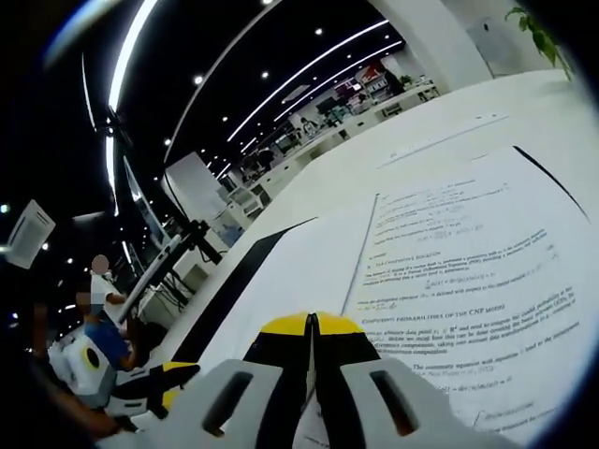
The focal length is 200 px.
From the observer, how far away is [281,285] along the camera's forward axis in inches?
8.24

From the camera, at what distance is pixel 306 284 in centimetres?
17.9

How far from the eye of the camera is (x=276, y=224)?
1.436 ft

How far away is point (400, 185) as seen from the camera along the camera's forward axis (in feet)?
0.681

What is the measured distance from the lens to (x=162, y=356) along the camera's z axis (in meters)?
0.251

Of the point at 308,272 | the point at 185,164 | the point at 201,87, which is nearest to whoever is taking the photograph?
the point at 308,272

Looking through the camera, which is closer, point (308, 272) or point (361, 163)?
point (308, 272)

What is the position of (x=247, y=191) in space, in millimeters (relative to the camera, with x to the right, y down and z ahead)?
(-962, -620, 3048)

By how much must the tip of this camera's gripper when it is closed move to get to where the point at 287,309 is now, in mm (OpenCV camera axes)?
(-21, 10, 42)

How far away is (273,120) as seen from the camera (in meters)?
5.397

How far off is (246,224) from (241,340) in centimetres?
336.6

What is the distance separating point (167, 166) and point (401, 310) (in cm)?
519.0

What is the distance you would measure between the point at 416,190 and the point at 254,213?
3217mm

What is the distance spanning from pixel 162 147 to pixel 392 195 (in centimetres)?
459.8

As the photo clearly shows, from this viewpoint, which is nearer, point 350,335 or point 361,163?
point 350,335

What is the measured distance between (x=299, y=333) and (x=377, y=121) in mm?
2211

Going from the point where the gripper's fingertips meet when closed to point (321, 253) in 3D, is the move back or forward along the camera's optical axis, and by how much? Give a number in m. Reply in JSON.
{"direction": "forward", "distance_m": 0.083}

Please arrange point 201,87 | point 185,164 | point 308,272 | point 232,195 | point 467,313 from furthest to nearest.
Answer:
point 185,164 → point 232,195 → point 201,87 → point 308,272 → point 467,313

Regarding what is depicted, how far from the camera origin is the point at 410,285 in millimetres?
105

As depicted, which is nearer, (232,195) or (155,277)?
(155,277)

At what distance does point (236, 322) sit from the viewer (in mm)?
205

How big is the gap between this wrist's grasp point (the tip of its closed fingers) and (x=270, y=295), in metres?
0.094

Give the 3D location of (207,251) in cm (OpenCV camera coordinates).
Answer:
(-30.9, 6.6, 55.5)

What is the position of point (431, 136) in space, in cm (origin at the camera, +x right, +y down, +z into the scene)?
(23.3, -17.6, 28.6)

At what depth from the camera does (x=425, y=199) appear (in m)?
0.158

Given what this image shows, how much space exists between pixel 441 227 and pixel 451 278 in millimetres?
47

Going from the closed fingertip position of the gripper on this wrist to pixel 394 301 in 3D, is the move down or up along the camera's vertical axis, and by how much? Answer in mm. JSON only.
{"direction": "up", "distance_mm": 19}
